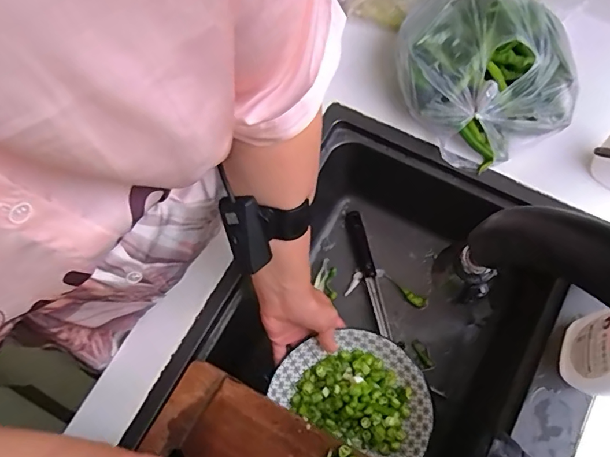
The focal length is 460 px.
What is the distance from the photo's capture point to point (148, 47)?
0.235m

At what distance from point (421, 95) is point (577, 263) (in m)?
0.444

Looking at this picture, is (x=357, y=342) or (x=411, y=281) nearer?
(x=357, y=342)

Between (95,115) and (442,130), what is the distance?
1.559 ft

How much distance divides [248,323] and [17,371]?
37.4cm

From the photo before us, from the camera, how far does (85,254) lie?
1.053ft

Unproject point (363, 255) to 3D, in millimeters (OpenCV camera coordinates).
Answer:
(104, 48, 785)

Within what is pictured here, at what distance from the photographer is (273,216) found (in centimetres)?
44.5

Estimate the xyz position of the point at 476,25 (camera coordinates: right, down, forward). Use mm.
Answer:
(205, -240, 546)

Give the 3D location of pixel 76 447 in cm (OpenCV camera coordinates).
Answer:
(-20.5, 20.0, 43.1)

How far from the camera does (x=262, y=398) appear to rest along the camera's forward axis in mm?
547

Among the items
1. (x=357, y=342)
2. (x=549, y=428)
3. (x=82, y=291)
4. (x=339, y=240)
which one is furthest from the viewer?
(x=339, y=240)

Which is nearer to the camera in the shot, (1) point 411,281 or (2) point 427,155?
(2) point 427,155

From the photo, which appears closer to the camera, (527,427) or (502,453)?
(502,453)

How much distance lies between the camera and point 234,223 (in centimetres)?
41.7

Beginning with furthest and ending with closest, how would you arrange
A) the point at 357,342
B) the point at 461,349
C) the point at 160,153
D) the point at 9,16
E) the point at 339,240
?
the point at 339,240
the point at 461,349
the point at 357,342
the point at 160,153
the point at 9,16

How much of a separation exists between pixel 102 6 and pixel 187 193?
24.3cm

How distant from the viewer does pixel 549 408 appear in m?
0.512

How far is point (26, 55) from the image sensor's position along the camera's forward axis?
20.2 centimetres

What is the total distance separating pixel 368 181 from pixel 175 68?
59.5 centimetres

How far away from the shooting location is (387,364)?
0.596 metres

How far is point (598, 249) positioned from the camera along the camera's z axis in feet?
0.552

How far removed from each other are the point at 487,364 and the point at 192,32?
73.2 cm
